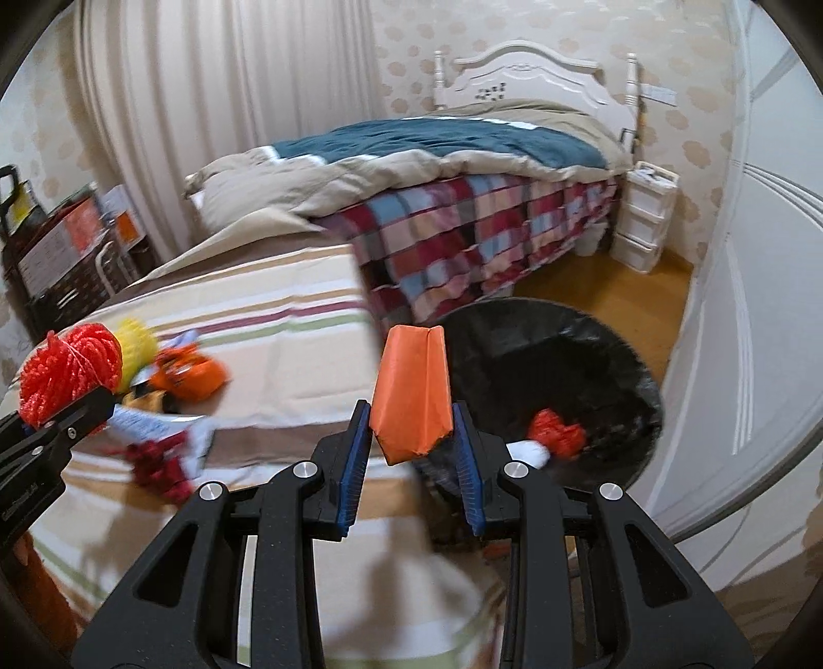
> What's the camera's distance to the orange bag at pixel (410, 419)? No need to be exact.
11 cm.
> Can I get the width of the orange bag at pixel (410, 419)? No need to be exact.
3 cm.
